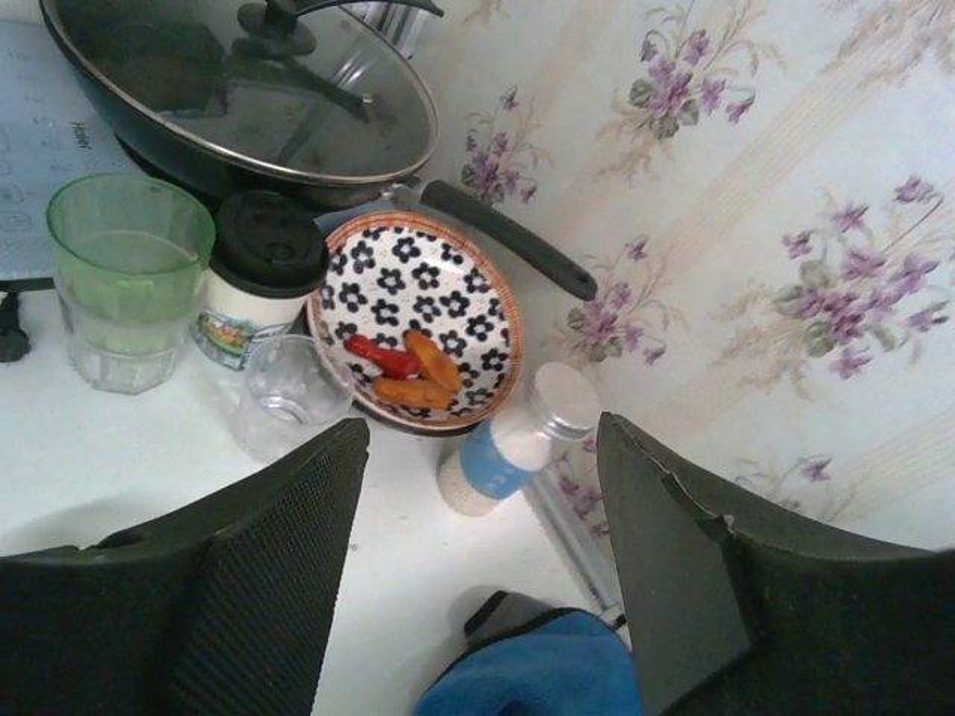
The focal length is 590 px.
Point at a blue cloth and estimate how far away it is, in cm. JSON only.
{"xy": [537, 671], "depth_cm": 35.6}
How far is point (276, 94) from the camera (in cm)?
52.9
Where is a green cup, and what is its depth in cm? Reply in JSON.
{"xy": [126, 276], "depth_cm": 30.8}
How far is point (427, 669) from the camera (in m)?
0.400
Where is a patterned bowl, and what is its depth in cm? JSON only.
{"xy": [418, 321], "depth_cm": 53.5}
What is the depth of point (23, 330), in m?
0.398
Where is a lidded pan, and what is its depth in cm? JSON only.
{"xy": [240, 90], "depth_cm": 51.8}
